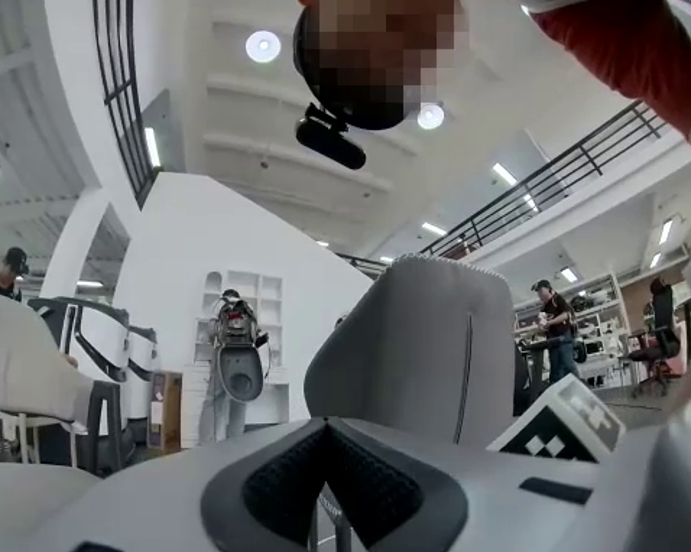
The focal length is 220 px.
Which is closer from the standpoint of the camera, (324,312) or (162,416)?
(162,416)

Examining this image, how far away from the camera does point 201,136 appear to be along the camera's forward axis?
14.409 feet

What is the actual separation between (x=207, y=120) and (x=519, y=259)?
24.139 ft

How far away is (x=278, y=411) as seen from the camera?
1.912m

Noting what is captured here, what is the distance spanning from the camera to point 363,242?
849.9cm

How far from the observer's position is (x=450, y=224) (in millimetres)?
7329

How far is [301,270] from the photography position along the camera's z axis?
3.065 metres

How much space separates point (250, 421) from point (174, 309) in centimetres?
147.7

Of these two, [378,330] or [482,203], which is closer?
[378,330]

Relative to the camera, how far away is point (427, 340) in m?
0.274

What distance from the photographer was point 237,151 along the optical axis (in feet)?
16.418

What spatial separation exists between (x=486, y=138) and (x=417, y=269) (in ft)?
20.829

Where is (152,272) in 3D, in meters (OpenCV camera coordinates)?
(-2.278, -0.114, 2.050)

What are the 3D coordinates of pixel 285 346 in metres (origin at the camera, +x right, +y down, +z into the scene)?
(-0.707, 0.827, 2.426)

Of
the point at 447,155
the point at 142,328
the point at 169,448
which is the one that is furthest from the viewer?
the point at 447,155

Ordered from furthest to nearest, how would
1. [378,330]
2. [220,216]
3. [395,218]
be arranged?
1. [395,218]
2. [220,216]
3. [378,330]

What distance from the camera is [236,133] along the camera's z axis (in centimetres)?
470.2

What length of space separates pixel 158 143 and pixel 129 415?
5.569 meters

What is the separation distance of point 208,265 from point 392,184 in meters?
5.728

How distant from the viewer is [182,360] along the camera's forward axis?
177.0 cm

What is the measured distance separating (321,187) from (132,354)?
6.233 metres

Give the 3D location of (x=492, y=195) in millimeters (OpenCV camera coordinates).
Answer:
(4500, -2547, 6097)

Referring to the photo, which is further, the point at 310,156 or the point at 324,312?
the point at 310,156
